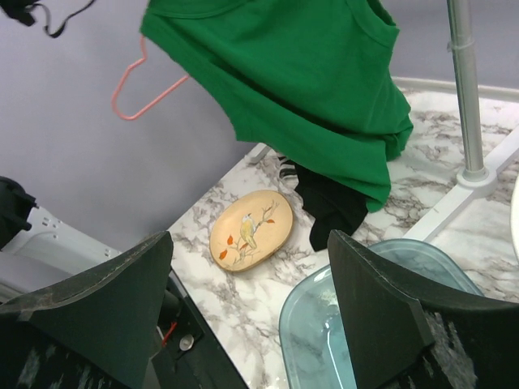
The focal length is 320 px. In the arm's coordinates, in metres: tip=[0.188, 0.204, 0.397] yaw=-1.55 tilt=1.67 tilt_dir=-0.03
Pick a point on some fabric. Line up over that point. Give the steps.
Fabric: pixel (294, 69)
Spot straight below the gripper: below the image
Offset right in the image ≈ 0.024 m
Offset up in the image ≈ 0.313 m
Image right, in the arm's axes = (cos(yaw), sin(yaw)) = (cos(-1.55), sin(-1.55)) = (0.021, -1.000)
Image up, in the arm's axes = (-sin(yaw), cos(yaw)) = (1.000, 0.021)
Move = offset right × image right + offset up × image up = 0.024 × (0.021, -1.000) + 0.313 × (1.000, 0.021) = (0.314, -0.017) m
New position = tip + move = (0.188, 0.204) + (0.314, -0.017) = (0.502, 0.187) m
Length of the move = √(0.314² + (-0.017)²) = 0.314 m
Already lined up (within 0.02 m)? 0.314 ≥ 0.02, so no
